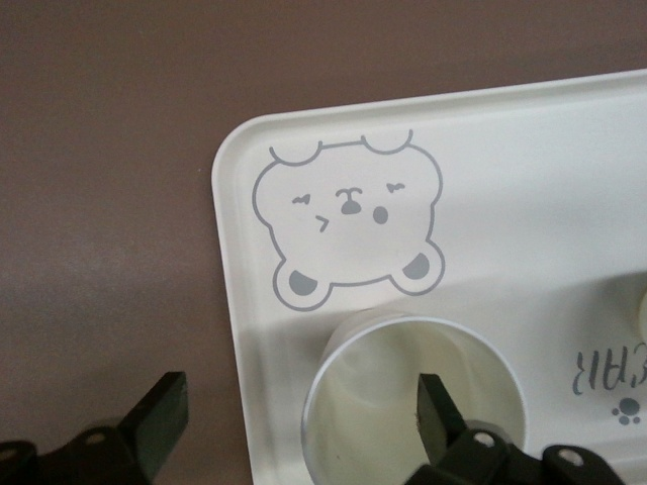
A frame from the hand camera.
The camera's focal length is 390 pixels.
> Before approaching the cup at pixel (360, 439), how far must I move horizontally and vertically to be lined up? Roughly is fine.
27 mm right and 37 mm down
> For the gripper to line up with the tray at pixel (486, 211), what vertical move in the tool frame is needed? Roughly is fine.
77 mm up
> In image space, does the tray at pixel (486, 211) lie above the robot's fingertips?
yes
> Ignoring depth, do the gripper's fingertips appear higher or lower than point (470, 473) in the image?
higher
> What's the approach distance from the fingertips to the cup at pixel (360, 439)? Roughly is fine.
29 mm
